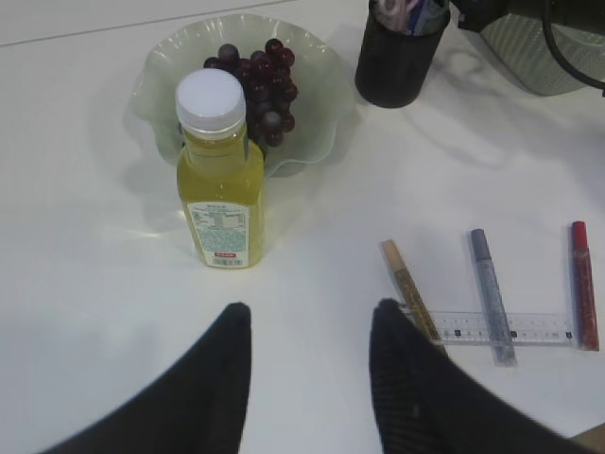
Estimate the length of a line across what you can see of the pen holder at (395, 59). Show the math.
True span ≈ 7.5 cm
Opposite edges: (361, 48), (430, 62)
Apparent span = √((430 − 361)² + (62 − 48)²) = 70 px
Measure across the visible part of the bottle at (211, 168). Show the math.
True span ≈ 5.9 cm
Opposite edges: (177, 169), (263, 168)
Apparent span = √((263 − 177)² + (169 − 168)²) = 86 px
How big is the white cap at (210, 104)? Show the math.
True span ≈ 4.1 cm
Opposite edges: (210, 69), (210, 139)
Apparent span = 139 − 69 = 70 px
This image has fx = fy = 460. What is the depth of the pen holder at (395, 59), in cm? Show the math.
Depth = focal length × true span / apparent span = 460 × 7.5 / 70 = 49.3 cm
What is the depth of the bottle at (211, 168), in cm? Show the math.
Depth = focal length × true span / apparent span = 460 × 5.9 / 86 = 31.6 cm
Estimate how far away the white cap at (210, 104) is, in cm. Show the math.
Depth = focal length × true span / apparent span = 460 × 4.1 / 70 = 26.9 cm
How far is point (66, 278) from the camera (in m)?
0.418
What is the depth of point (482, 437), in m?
0.065
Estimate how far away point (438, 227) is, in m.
0.470
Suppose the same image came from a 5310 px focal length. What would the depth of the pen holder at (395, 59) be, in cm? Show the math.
Depth = focal length × true span / apparent span = 5310 × 7.5 / 70 = 568.9 cm
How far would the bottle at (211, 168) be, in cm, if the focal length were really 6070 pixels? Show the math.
Depth = focal length × true span / apparent span = 6070 × 5.9 / 86 = 416.4 cm
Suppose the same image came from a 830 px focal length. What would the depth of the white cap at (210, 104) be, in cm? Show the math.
Depth = focal length × true span / apparent span = 830 × 4.1 / 70 = 48.6 cm
